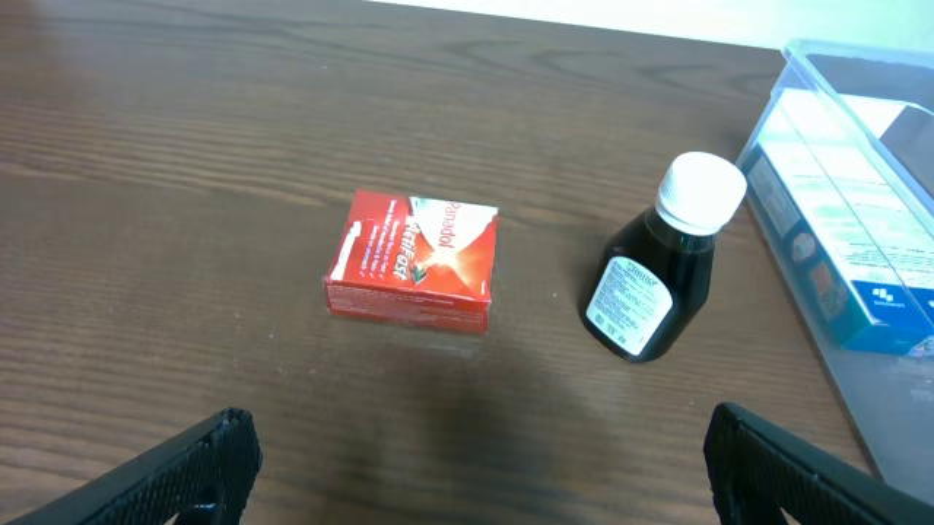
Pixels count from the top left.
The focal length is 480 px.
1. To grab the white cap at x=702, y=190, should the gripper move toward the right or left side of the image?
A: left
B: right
B
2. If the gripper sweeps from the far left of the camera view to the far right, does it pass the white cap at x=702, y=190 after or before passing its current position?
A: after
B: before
A
